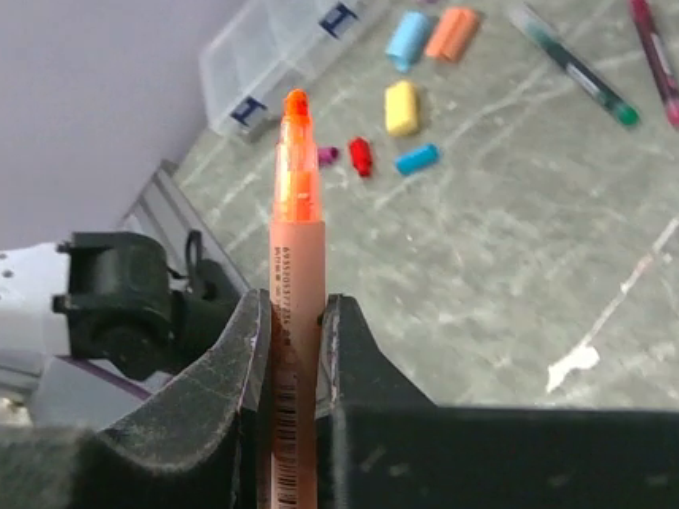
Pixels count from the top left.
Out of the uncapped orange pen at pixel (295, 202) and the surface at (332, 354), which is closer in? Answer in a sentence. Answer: That's the surface at (332, 354).
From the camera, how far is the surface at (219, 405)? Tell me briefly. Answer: Close to 85 mm.
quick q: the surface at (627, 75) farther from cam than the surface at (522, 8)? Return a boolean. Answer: false
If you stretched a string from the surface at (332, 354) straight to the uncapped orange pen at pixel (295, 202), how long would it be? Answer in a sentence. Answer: I get 37 mm.
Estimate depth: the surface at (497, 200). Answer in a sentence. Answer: The surface at (497, 200) sits about 433 mm away.
